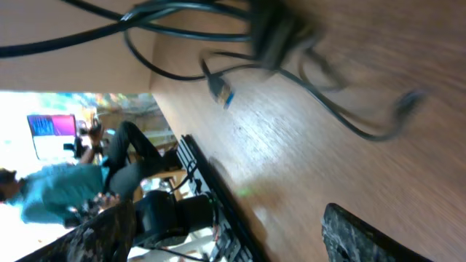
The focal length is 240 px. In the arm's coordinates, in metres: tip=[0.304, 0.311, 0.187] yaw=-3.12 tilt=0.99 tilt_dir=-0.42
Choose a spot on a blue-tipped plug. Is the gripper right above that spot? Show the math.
Blue-tipped plug: at (223, 95)
Spot straight below the gripper: (412, 161)
Error right in the picture ≈ -0.305 m
Error up in the picture ≈ 0.077 m
Picture right, in the arm's axes = (cos(yaw), sin(yaw)) = (cos(-3.12), sin(-3.12)) = (-1.000, -0.022)
Picture up, in the arm's axes = (-sin(yaw), cos(yaw)) = (0.022, -1.000)
Move = error right × picture right + error up × picture up = -0.305 × (-1.000, -0.022) + 0.077 × (0.022, -1.000) = (0.307, -0.070) m
New position = tip + move = (0.304, 0.311) + (0.307, -0.070) = (0.611, 0.241) m
Length of the move = √(0.307² + (-0.070)²) = 0.315 m
Lined up (within 0.02 m)? 0.315 ≥ 0.02, so no
